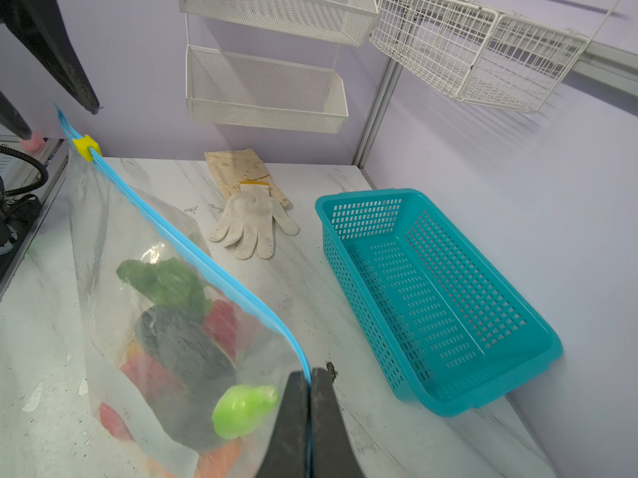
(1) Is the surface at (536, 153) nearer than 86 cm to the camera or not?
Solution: Yes.
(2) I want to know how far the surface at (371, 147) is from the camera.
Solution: 81.7 cm.
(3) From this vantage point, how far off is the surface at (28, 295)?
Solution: 35.7 cm.
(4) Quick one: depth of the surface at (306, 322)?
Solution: 43.9 cm.
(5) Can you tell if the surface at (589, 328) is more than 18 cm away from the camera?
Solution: Yes.
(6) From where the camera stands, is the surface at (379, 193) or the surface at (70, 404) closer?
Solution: The surface at (70, 404).
